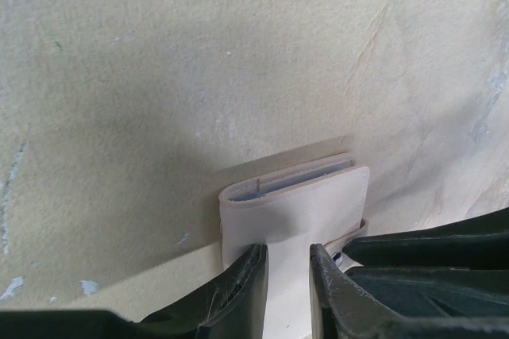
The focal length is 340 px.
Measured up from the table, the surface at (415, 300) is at 6.5 cm.
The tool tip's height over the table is 2.4 cm.
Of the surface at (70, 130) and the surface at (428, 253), the surface at (70, 130) is lower.
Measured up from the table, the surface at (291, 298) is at 1.8 cm.
